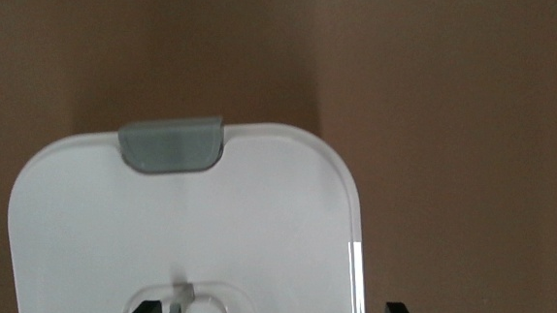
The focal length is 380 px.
Question: Turning the photo upside down by spinning it 180 degrees, on which side would the grey clip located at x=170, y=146 appear, right or left?
Options: left | right
Answer: right

Question: Is the strip of image to the left of the grey clip wider than the strip to its right?
Options: yes | no
Answer: no

Question: Scanning upward from the bottom edge of the image, which of the lid or the grey clip do you hit first?
Options: the lid | the grey clip
Answer: the lid

